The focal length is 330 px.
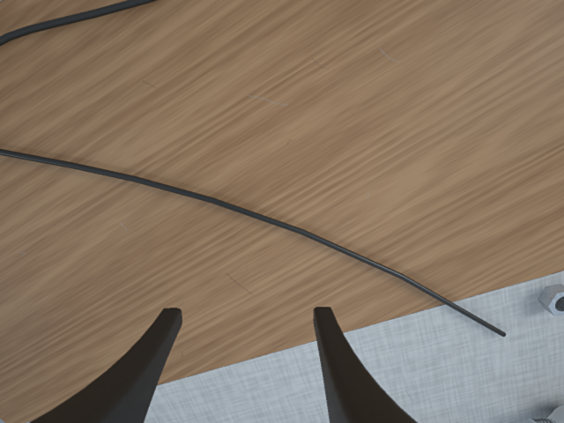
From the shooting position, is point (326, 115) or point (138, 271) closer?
point (326, 115)

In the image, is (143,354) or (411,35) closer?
(143,354)

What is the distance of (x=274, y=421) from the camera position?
22.2 cm

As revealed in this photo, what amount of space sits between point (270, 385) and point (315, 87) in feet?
0.603

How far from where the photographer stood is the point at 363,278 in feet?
0.635

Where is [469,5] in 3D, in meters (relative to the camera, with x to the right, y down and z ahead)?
(0.088, -0.097, 0.153)

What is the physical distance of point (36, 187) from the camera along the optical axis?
171 millimetres

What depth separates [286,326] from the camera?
0.660 feet

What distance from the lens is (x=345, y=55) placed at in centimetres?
15.8

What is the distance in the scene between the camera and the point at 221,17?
0.495 feet

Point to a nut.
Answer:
(551,298)

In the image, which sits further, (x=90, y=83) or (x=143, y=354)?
(x=90, y=83)

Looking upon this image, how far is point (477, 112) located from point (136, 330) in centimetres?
22.7

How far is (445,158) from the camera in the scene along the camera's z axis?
0.571 feet

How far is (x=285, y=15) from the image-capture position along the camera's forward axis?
0.152m

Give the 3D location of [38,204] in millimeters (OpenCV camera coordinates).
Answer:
(-129, -4, 173)

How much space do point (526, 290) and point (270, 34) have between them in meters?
0.208

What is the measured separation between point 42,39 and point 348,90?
14.5 cm
